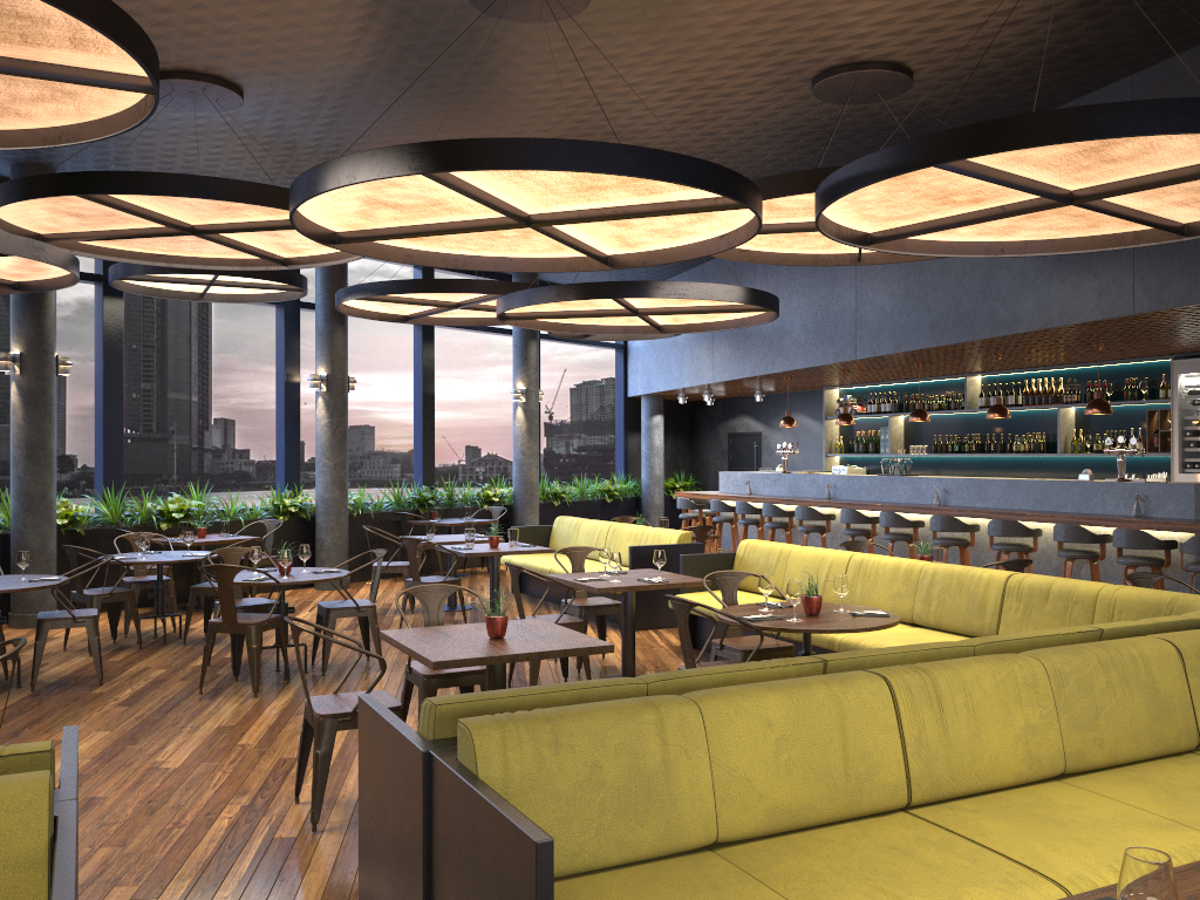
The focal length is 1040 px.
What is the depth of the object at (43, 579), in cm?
753.2
